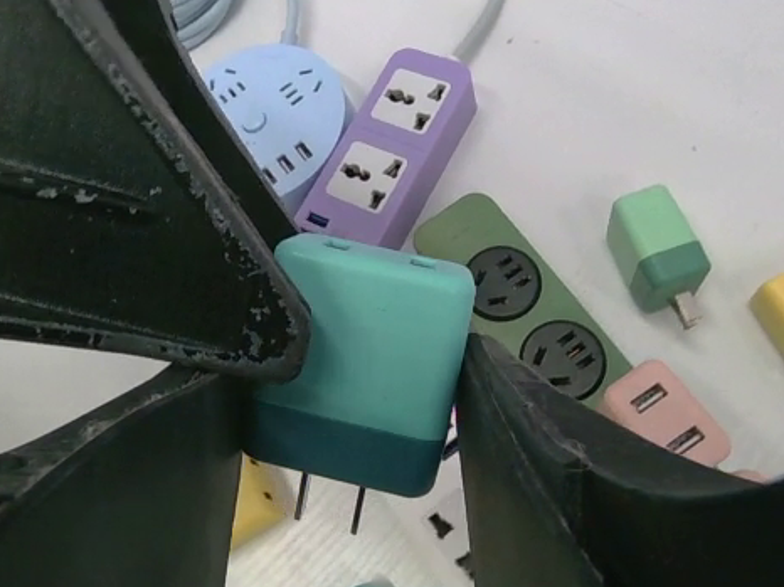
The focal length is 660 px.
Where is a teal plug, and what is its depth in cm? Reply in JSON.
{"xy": [360, 349], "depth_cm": 12.4}
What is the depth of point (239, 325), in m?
0.110
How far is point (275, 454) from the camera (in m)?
0.115
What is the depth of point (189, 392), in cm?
9.7
